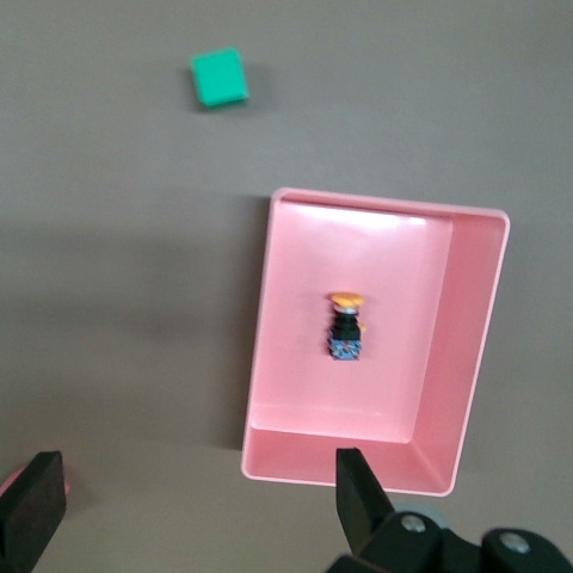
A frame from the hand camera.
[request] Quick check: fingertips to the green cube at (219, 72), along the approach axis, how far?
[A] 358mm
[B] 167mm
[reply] A
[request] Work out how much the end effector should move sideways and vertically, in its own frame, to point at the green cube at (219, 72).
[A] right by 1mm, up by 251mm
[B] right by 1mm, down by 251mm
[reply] A
